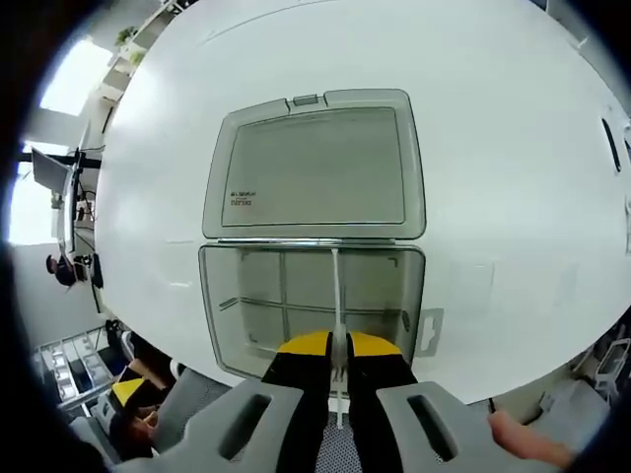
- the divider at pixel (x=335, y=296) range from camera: 0.17 m
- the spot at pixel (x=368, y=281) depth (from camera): 0.16 m
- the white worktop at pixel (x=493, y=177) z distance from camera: 0.14 m
